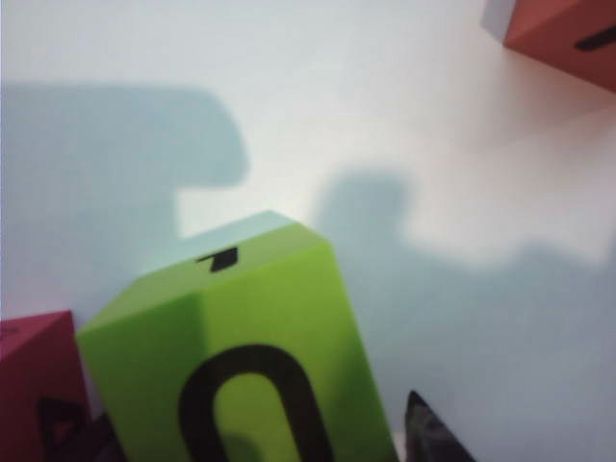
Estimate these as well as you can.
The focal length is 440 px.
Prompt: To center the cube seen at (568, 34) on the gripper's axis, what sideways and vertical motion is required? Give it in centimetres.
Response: Slide 8 centimeters right and 7 centimeters up.

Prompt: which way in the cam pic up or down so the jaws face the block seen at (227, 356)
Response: Up, toward the block seen at (227, 356).

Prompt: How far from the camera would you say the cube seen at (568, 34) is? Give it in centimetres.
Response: The camera is 12 centimeters from the cube seen at (568, 34).

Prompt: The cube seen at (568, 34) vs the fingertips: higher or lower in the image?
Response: The cube seen at (568, 34) is higher in the image.

